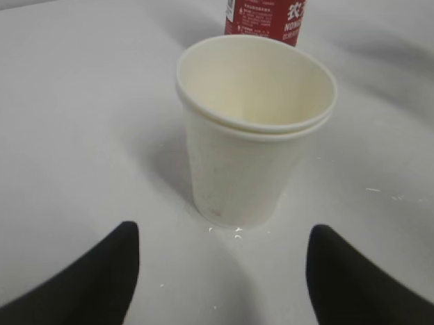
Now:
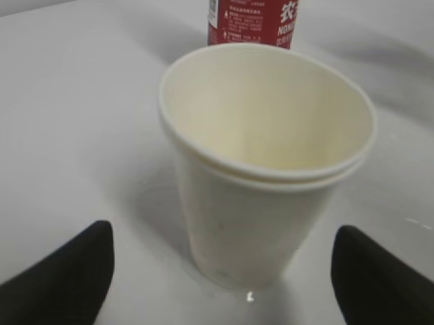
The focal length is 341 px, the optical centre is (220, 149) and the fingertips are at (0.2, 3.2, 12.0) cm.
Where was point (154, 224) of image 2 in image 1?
[165, 177]
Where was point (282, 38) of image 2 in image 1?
[288, 33]
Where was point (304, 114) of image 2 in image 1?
[290, 93]
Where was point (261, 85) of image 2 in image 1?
[258, 69]
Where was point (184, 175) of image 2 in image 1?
[192, 130]
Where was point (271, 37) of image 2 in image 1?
[278, 32]
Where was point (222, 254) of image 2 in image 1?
[217, 195]
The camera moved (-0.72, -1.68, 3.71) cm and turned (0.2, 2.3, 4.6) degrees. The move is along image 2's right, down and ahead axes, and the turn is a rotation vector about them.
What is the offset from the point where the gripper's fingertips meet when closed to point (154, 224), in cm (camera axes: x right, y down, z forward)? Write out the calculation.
Same point in image 1: (165, 177)
Lens distortion: small
Corrected for the turn = (165, 177) rotated by (-0.2, -2.3, -4.6) degrees = (153, 183)
Shift in y = 183 − 224 = -41 px
Pixels from centre = 183 − 149 = 34 px
Depth = (focal length × move down − pixels from centre × move ahead) ÷ shift = (341 × (-1.68) − 34 × 3.71) ÷ (-41) = (-572.88 − 126.14) ÷ (-41) = -699.02 ÷ (-41) = 17.0 cm
Right of the camera = (x − centre x) × depth ÷ focal length = (154 − 220) × 17.0 ÷ 341 = -3.3 cm
Down from the camera = (y − centre y) × depth ÷ focal length = (224 − 149) × 17.0 ÷ 341 = 3.7 cm
Offset = (right, down, depth) − fingertips = (-3.3, 3.7, 17.0) − (0.2, 3.2, 12.0) = (-3.5, 0.5, 5.0) cm
Would the fingertips close on that exact spot? no
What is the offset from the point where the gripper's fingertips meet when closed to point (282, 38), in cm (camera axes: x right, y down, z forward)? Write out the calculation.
Same point in image 1: (288, 33)
Lens distortion: small
Corrected for the turn = (288, 33) rotated by (-0.2, -2.3, -4.6) degrees = (264, 31)
Shift in x = 264 − 282 = -18 px
Pixels from centre = 264 − 220 = 44 px
Depth = (focal length × move right − pixels from centre × move ahead) ÷ shift = (341 × (-0.72) − 44 × 3.71) ÷ (-18) = (-245.52 − 163.24) ÷ (-18) = -408.76 ÷ (-18) = 22.7 cm
Right of the camera = (x − centre x) × depth ÷ focal length = (282 − 220) × 22.7 ÷ 341 = 4.1 cm
Down from the camera = (y − centre y) × depth ÷ focal length = (38 − 149) × 22.7 ÷ 341 = -7.4 cm
Offset = (right, down, depth) − fingertips = (4.1, -7.4, 22.7) − (0.2, 3.2, 12.0) = (3.9, -10.6, 10.7) cm
Would the fingertips close on that exact spot? no
